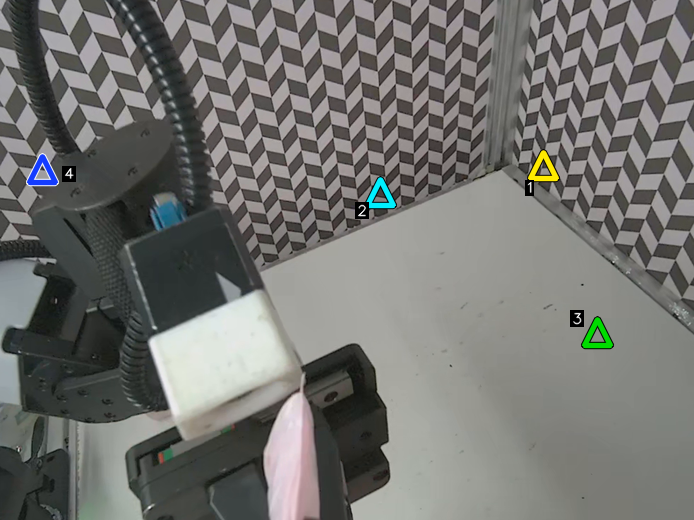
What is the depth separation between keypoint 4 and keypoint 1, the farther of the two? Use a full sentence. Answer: The depth gap between keypoint 4 and the farther keypoint 1 is 0.199 m.
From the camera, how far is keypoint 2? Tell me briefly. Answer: The photo places keypoint 2 at a depth of 0.798 m.
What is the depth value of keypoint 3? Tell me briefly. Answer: The camera depth at keypoint 3 is 0.586 m.
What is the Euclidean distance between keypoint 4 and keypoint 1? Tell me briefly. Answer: Going straight from keypoint 4 to keypoint 1 covers 0.673 m.
